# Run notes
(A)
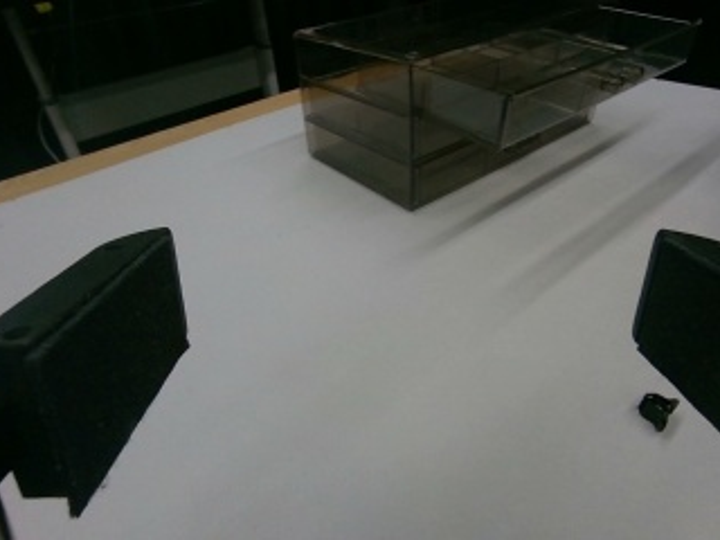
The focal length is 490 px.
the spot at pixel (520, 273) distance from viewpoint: 288 mm
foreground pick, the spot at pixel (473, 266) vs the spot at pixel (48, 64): the spot at pixel (473, 266)
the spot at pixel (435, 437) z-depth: 204 mm
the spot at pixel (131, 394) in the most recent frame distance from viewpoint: 77 mm
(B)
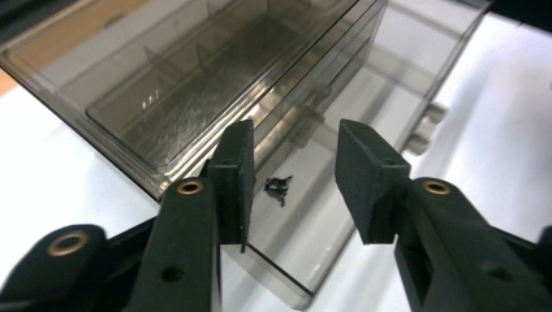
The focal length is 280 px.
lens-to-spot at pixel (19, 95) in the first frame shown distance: 1486 mm
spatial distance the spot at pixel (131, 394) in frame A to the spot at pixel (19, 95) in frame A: 1810 mm
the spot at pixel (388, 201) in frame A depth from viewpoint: 366 mm
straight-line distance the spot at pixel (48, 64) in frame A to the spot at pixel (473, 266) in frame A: 1798 mm
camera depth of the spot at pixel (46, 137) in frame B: 247 mm
